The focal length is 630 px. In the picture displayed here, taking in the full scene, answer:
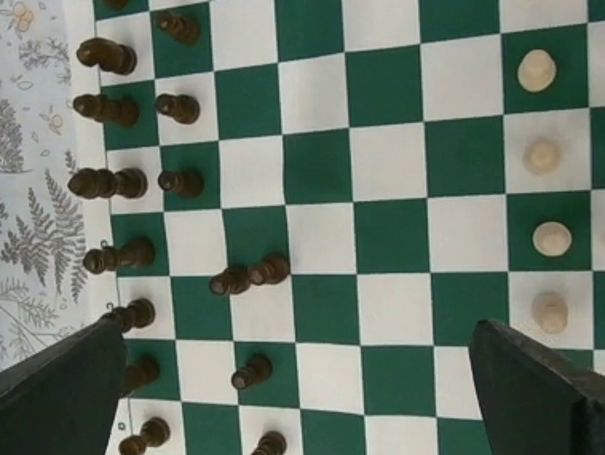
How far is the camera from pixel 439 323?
31.1 centimetres

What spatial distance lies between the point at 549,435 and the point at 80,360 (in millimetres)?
89

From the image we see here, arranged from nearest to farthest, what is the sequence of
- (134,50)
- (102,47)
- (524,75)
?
(524,75) < (102,47) < (134,50)

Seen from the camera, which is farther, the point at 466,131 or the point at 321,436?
the point at 321,436

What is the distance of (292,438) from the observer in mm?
342

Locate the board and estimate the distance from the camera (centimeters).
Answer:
[390, 213], 31.5 centimeters

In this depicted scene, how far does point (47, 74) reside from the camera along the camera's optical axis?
380mm

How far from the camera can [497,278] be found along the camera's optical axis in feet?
0.987

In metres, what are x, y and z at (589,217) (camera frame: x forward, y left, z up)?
(0.286, -0.131, 0.004)

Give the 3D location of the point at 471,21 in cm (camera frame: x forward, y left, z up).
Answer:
(29.8, -7.9, 9.6)

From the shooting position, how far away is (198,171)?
349 millimetres

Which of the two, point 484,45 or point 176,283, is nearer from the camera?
point 484,45

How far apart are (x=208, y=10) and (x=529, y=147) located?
0.182 m

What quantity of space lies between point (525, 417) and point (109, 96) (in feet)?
1.030

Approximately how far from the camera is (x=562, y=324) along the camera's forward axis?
0.288 m

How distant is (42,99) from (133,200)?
0.088 metres

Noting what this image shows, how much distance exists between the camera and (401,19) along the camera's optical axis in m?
0.308

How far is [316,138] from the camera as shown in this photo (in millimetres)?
325
